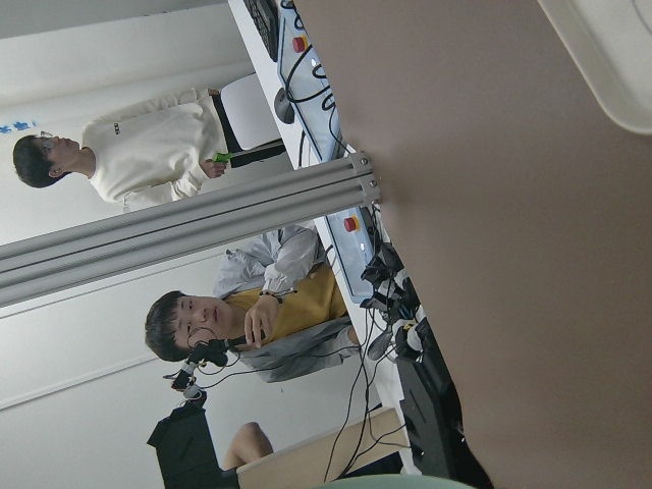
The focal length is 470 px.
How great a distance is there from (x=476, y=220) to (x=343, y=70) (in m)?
0.296

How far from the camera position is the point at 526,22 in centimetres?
29.8

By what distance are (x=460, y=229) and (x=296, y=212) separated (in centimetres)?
22.2

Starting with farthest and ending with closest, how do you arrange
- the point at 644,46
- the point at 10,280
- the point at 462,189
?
the point at 10,280
the point at 462,189
the point at 644,46

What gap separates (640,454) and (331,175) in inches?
16.07

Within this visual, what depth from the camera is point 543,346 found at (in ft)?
1.187

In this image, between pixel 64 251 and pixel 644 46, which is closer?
pixel 644 46

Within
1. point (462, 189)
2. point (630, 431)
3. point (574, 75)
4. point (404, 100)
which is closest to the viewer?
point (574, 75)

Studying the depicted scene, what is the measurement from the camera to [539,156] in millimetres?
317

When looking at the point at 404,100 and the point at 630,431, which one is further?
the point at 404,100

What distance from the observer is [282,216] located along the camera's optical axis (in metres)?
0.579

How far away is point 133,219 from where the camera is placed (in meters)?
0.540

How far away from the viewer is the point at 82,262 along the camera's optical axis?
0.528 meters

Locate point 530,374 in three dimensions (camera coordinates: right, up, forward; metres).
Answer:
(0.166, -0.104, 0.386)

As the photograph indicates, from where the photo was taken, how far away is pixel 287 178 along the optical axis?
58.4cm

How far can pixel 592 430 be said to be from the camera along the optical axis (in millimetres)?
333

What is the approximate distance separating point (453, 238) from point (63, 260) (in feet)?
1.367

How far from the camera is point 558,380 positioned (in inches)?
14.02

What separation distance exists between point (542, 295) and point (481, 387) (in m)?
0.161

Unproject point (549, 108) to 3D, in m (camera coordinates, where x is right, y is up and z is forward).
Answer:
(0.141, 0.088, 0.300)

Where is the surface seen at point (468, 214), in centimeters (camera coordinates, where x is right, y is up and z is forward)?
(12.2, 2.8, 40.8)

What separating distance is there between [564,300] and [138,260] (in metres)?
0.437

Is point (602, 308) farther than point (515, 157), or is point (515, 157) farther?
point (515, 157)
